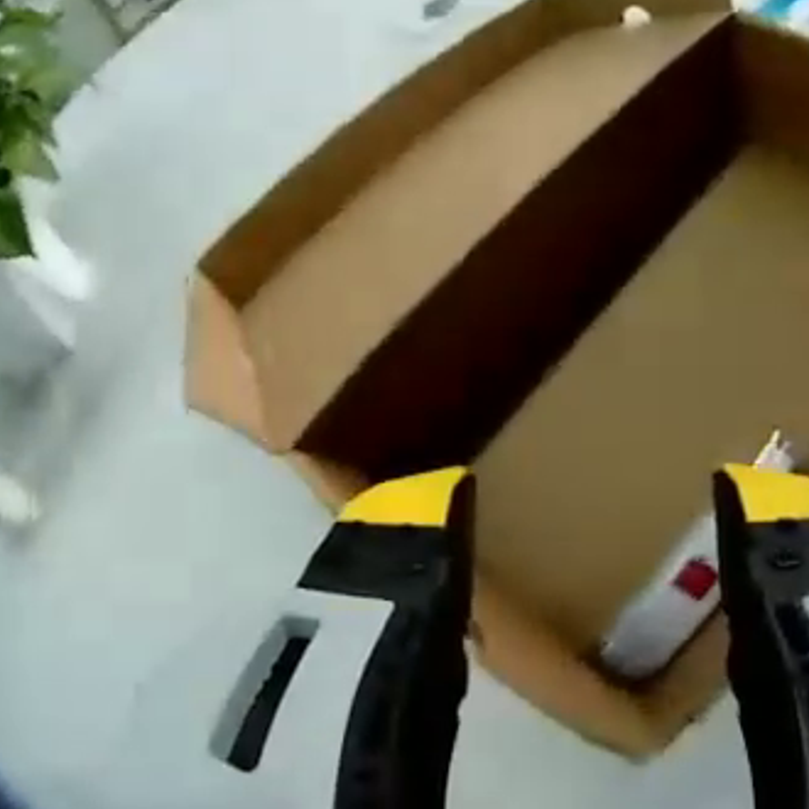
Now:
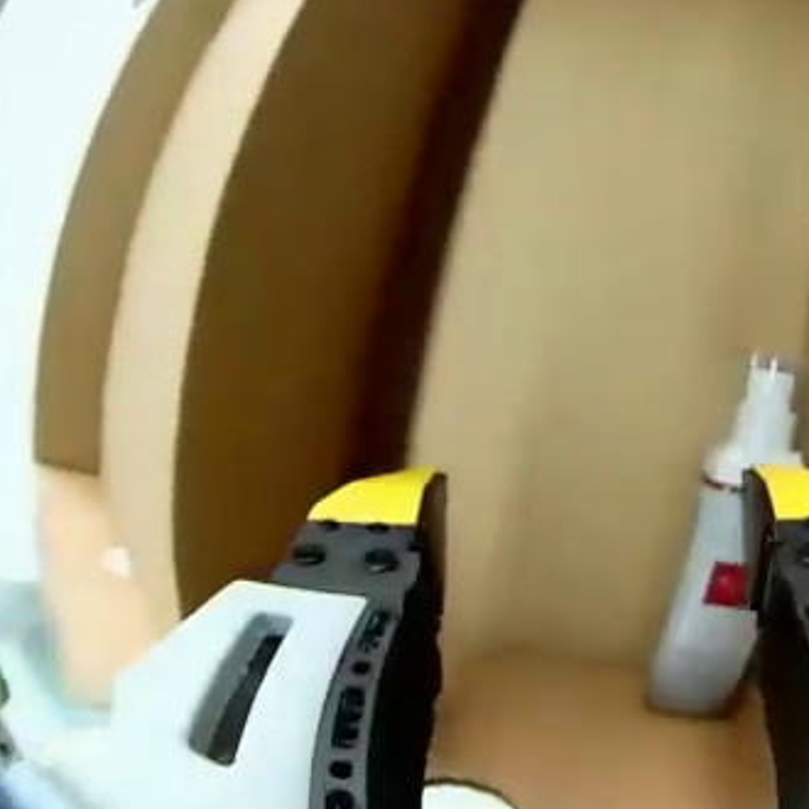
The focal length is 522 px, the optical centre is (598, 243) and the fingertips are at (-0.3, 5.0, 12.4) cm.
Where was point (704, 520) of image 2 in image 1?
[696, 529]
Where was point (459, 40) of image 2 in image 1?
[669, 182]
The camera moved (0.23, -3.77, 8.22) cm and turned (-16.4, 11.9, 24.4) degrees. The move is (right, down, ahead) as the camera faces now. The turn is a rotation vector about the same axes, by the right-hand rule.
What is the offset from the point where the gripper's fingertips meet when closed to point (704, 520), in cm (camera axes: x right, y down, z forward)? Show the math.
Match in image 1: (696, 529)
Lens distortion: large, but it has little effect on this depth
Corrected for the turn = (696, 529) rotated by (16.4, -11.9, -24.4) degrees = (651, 320)
Parallax in y = 320 − 520 = -200 px
Pixels from centre = 320 − 243 = 77 px
Depth = (focal length × move down − pixels from centre × move ahead) / parallax = (522 × (-3.77) − 77 × 8.22) / (-200) = (-1967.94 − 632.94) / (-200) = -2600.88 / (-200) = 13.0 cm
Right of the camera ≈ 3.0 cm
Down from the camera ≈ 7.8 cm
Offset = (right, down, depth) − fingertips = (3.0, 7.8, 13.0) − (-0.3, 5.0, 12.4) = (3.3, 2.8, 0.6) cm
Would the fingertips close on that exact spot? no
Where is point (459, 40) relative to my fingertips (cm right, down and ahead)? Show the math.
Match in image 1: (669, 182)
Lens distortion: too large to triangulate
Depth by eye ≈ 18.7 cm
Right of the camera ≈ -5.4 cm
Down from the camera ≈ -7.9 cm
Offset = (right, down, depth) − fingertips = (-5.4, -7.9, 18.7) − (-0.3, 5.0, 12.4) = (-5.1, -12.9, 6.3) cm
Would the fingertips close on that exact spot? no
